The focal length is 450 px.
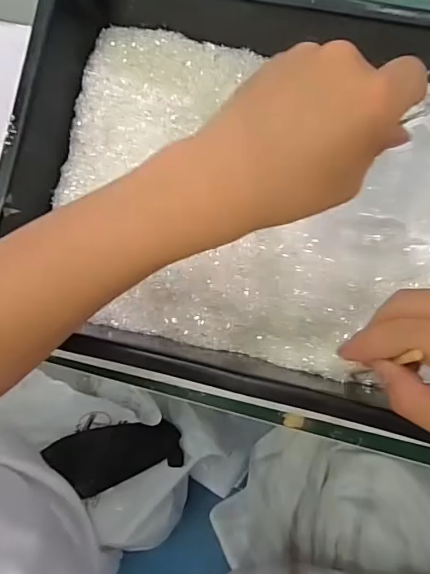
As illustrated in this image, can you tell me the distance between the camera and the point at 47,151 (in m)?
0.37

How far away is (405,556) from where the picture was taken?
1.273 ft

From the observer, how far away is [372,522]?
41.5 cm

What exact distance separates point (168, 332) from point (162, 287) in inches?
1.44

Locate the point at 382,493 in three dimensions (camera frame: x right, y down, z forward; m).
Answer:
(0.170, 0.205, 0.426)

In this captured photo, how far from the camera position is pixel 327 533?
419 mm

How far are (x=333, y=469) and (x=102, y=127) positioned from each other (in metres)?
0.39

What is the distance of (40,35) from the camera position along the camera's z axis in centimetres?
33.8

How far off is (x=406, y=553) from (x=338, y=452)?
106mm

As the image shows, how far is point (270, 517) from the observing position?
0.46 m

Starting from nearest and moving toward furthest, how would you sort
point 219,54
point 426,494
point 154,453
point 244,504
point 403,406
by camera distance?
point 403,406
point 219,54
point 426,494
point 244,504
point 154,453

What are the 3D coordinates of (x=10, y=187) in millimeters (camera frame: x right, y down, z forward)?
(-140, -71, 345)

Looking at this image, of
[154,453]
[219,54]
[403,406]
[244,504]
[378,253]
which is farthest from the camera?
[154,453]

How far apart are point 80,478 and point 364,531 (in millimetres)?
580

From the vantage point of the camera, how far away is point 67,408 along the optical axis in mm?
801

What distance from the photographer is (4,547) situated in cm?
24.7

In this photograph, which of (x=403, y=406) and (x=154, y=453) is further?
(x=154, y=453)

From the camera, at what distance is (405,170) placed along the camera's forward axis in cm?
30.6

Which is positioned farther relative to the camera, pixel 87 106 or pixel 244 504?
pixel 244 504

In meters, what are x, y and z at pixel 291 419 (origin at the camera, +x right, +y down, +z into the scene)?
(0.069, 0.112, 0.373)

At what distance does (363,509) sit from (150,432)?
494 millimetres

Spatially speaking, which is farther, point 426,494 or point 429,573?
point 426,494

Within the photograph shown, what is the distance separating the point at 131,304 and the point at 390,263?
20.6 centimetres
